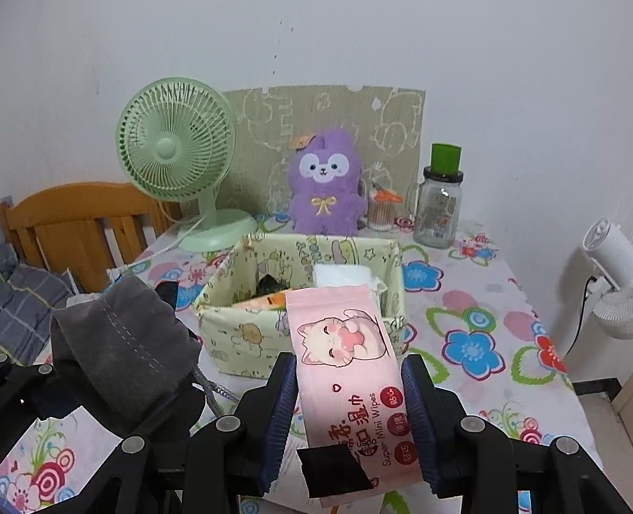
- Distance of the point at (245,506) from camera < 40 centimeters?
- Yes
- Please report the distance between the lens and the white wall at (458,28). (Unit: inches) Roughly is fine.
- About 19 inches.
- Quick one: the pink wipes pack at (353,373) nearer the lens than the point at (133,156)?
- Yes
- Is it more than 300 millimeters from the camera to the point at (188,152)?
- Yes
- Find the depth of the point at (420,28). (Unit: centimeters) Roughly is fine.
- Close to 49 centimeters.
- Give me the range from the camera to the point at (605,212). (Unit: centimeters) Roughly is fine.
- Estimated at 58 centimeters.
